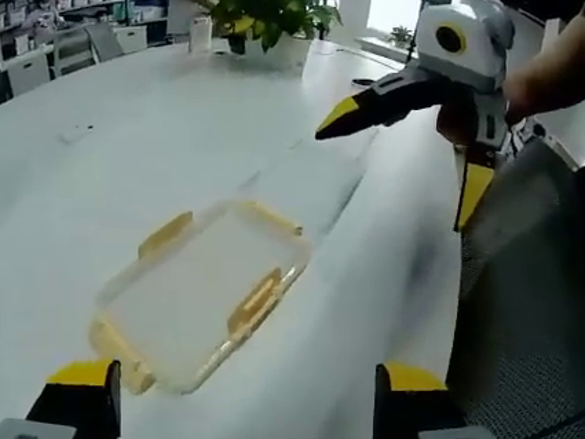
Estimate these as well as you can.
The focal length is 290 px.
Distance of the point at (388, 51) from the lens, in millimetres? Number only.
3126

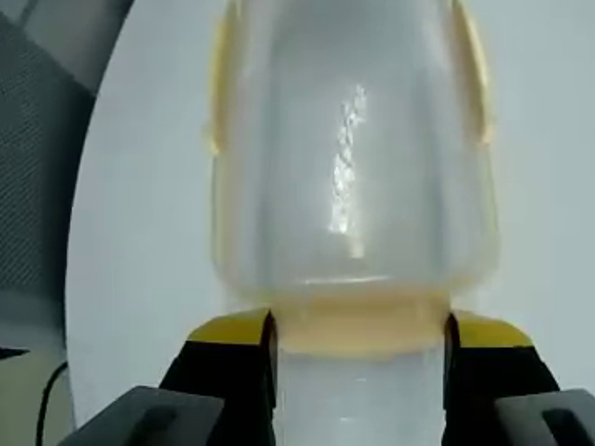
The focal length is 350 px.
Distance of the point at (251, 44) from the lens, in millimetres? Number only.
200

